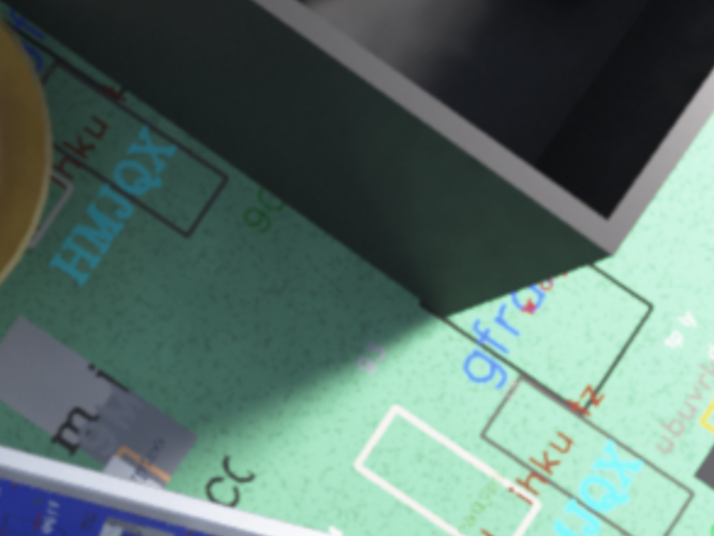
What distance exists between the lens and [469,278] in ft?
2.274

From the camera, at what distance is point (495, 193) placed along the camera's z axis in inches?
22.75

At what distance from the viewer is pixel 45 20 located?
737mm

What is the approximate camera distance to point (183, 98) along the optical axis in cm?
71.2

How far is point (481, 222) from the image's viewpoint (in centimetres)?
61.6

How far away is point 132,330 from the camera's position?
0.747m
